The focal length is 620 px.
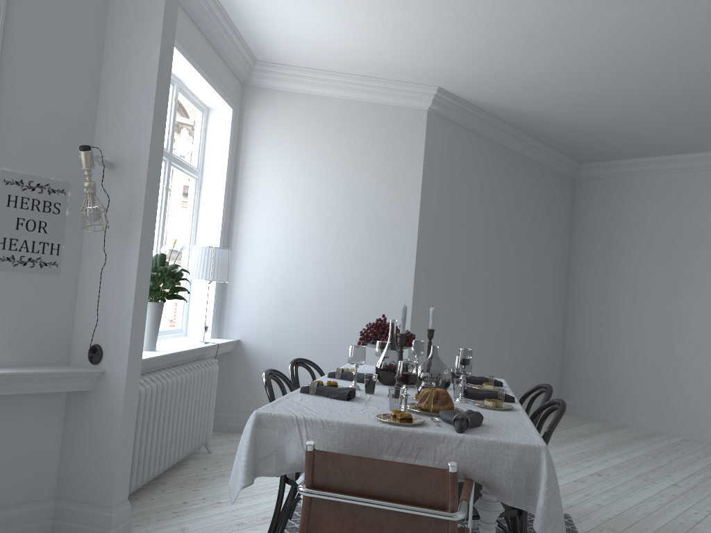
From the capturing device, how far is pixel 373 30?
15.5ft

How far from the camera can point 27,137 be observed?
9.50 ft

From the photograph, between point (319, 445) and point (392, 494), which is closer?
point (392, 494)

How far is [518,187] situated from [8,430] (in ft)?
19.4

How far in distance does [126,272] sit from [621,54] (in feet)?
13.1

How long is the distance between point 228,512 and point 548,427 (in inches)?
77.0

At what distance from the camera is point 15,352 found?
2.88 meters

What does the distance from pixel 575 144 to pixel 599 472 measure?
12.8 ft

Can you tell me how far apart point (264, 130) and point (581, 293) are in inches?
192

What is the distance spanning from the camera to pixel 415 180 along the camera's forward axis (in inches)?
232

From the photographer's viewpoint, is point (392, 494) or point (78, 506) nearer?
point (392, 494)

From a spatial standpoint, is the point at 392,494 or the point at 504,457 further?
the point at 504,457

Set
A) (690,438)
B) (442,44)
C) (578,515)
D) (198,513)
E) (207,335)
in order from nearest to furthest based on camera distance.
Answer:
(198,513), (578,515), (442,44), (207,335), (690,438)

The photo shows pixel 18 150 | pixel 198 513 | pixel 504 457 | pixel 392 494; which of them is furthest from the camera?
pixel 198 513

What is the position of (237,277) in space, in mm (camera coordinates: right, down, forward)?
(-1073, 98, 5581)

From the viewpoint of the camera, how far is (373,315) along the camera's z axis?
18.9 ft

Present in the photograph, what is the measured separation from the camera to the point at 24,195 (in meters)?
2.89

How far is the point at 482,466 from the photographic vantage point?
210cm

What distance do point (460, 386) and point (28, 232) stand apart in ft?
7.12

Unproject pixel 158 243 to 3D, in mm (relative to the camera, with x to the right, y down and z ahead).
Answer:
(-1503, -178, 4700)

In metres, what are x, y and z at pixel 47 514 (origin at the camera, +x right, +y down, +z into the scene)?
(-1.50, 1.21, 2.99)

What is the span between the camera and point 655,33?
439 centimetres

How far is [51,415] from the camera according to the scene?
9.87 ft
